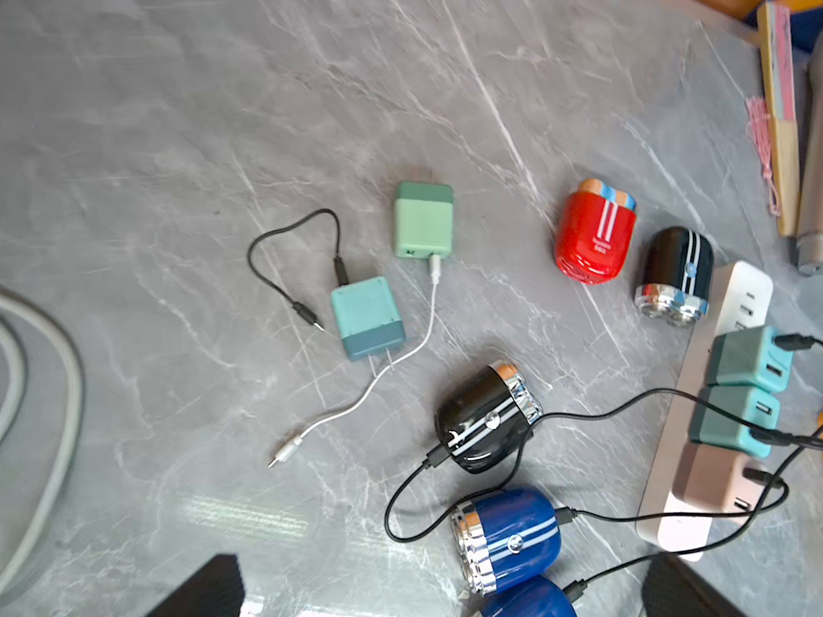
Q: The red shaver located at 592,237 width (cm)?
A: 5.6 cm
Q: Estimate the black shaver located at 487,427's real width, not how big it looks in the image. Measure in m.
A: 0.066 m
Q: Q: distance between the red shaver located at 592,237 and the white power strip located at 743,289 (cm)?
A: 14.0 cm
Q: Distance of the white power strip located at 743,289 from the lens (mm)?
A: 339 mm
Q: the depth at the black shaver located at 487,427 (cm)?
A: 27.7 cm
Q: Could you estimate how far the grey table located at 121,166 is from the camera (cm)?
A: 28.1 cm
